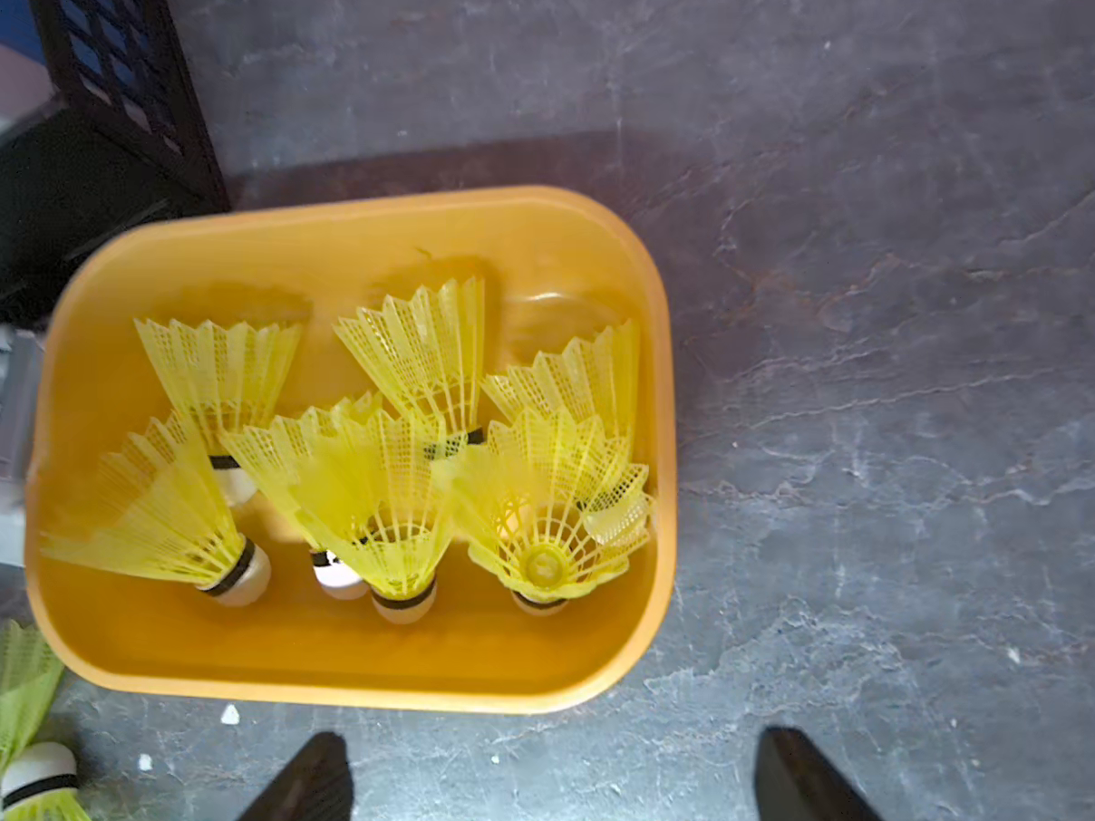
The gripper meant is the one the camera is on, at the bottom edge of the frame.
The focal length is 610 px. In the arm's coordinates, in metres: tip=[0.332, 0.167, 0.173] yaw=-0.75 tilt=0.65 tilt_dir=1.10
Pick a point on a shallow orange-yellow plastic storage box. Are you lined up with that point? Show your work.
Shallow orange-yellow plastic storage box: at (565, 269)
Spot straight below the gripper: (618, 648)
Error right in the picture ~ -0.025 m
Error up in the picture ~ 0.131 m
Picture right, in the arm's axes = (cos(yaw), sin(yaw)) = (cos(-0.75), sin(-0.75)) = (0.732, -0.682)
Picture up, in the arm's axes = (-sin(yaw), cos(yaw)) = (0.682, 0.732)
Move = error right * picture right + error up * picture up = -0.025 * (0.732, -0.682) + 0.131 * (0.682, 0.732) = (0.071, 0.113) m
Goal = tip + move = (0.332, 0.167) + (0.071, 0.113) = (0.403, 0.280) m
Distance to move = sqrt(0.071**2 + 0.113**2) = 0.133 m
Lined up (within 0.02 m)? 0.133 >= 0.02, so no
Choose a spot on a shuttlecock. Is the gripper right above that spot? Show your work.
Shuttlecock: at (148, 526)
Spot straight below the gripper: (618, 648)
Error right in the picture ~ -0.169 m
Error up in the picture ~ 0.032 m
Picture right, in the arm's axes = (cos(yaw), sin(yaw)) = (cos(-0.75), sin(-0.75)) = (0.732, -0.682)
Picture up, in the arm's axes = (-sin(yaw), cos(yaw)) = (0.682, 0.732)
Move = error right * picture right + error up * picture up = -0.169 * (0.732, -0.682) + 0.032 * (0.682, 0.732) = (-0.102, 0.139) m
Goal = tip + move = (0.332, 0.167) + (-0.102, 0.139) = (0.230, 0.306) m
Distance to move = sqrt((-0.102)**2 + 0.139**2) = 0.172 m
Lined up (within 0.02 m)? 0.172 >= 0.02, so no
